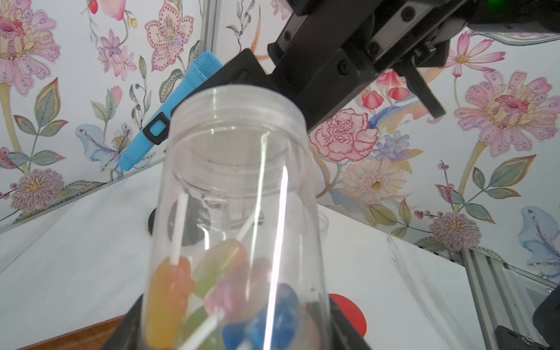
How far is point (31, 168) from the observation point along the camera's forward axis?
1.415 feet

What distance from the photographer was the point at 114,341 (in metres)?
0.069

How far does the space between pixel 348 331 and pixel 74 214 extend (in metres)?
0.555

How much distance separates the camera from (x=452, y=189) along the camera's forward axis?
2.243 feet

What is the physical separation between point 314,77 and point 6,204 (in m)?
0.562

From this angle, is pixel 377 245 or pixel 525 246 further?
pixel 525 246

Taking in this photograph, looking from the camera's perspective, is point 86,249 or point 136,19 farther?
point 136,19

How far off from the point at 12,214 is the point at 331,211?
65.0 centimetres

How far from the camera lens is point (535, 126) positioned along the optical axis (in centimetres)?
60.0

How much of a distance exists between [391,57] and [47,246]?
0.521 metres

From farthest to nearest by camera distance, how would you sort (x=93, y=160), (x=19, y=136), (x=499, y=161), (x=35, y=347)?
(x=499, y=161) → (x=93, y=160) → (x=19, y=136) → (x=35, y=347)

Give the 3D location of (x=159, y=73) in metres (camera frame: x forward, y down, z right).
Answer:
(0.652, -0.245, -0.310)

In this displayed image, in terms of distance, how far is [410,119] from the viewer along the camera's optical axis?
0.666m

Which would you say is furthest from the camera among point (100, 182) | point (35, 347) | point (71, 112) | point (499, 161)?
point (499, 161)

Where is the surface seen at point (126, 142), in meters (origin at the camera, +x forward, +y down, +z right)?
(0.619, -0.075, -0.376)

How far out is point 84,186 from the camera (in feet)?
1.800

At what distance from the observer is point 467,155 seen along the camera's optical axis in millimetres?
653

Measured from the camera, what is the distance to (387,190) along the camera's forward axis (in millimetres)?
734

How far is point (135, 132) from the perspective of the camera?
63.8 centimetres

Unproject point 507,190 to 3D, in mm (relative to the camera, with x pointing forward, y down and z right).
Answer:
(649, 24, 450)

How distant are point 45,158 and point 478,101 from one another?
84.8 centimetres

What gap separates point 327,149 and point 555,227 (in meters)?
0.450

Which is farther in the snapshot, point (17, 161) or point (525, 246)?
point (525, 246)
